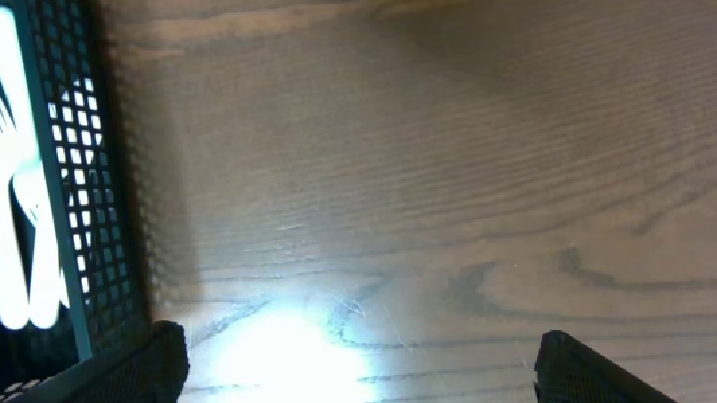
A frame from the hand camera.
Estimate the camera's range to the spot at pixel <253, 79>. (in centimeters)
Its depth is about 30.0 centimeters.
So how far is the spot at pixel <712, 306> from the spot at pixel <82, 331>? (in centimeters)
39.6 centimeters
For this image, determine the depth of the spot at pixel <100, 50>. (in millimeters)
I'd say 301 millimeters.
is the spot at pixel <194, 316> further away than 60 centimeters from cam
Nope
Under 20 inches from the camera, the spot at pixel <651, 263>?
Yep
